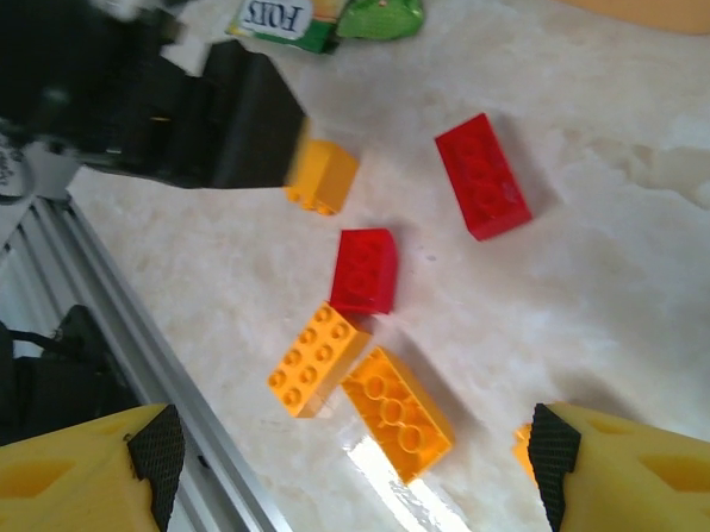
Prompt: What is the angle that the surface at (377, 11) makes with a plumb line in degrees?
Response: 76°.

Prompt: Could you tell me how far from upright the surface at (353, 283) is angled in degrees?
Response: 87°.

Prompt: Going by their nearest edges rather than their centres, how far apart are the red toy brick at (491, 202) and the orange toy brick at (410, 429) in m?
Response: 0.076m.

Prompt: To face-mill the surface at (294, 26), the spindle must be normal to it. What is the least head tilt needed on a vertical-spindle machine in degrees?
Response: 13°.

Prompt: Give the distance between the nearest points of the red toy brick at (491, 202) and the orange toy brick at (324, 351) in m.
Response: 0.082m.

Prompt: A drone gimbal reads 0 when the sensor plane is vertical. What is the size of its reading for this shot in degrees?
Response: 55°.

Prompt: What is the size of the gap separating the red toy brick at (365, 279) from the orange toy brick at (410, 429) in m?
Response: 0.019m.

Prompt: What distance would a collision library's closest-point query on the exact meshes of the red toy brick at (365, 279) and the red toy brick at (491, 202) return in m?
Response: 0.042m.

